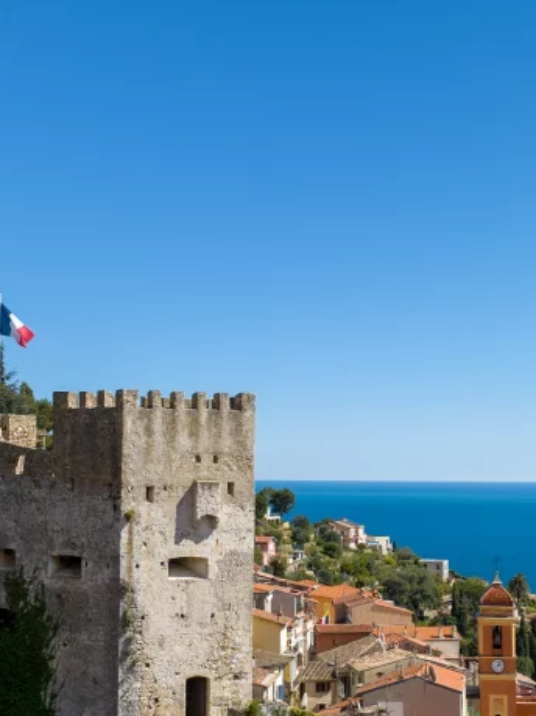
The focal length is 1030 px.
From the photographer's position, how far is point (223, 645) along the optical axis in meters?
28.5

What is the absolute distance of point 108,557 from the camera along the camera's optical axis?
27424 millimetres

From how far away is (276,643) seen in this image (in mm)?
56088

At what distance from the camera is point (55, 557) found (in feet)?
92.8

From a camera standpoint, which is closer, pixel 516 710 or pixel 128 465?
pixel 128 465

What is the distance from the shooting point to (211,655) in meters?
28.3

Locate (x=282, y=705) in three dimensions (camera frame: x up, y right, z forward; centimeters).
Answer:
(-915, 38, 2710)

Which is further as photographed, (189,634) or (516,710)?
(516,710)

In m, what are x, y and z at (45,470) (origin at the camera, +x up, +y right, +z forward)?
(-3.16, -6.24, 28.68)

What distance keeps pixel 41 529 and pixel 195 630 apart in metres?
5.11

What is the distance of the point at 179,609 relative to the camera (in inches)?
1102

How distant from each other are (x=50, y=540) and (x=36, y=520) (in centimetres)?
72

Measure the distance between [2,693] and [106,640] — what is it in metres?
3.36

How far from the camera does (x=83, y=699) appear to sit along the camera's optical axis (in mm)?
27491

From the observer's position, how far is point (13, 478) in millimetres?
28996

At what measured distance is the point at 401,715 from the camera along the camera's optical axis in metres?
46.9

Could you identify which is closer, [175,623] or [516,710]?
[175,623]

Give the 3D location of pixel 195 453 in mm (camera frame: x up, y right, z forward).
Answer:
(-2653, -2023, 28576)

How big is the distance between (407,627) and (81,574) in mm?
53863

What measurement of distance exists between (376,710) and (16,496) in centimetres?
2253

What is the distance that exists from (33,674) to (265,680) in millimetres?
17586
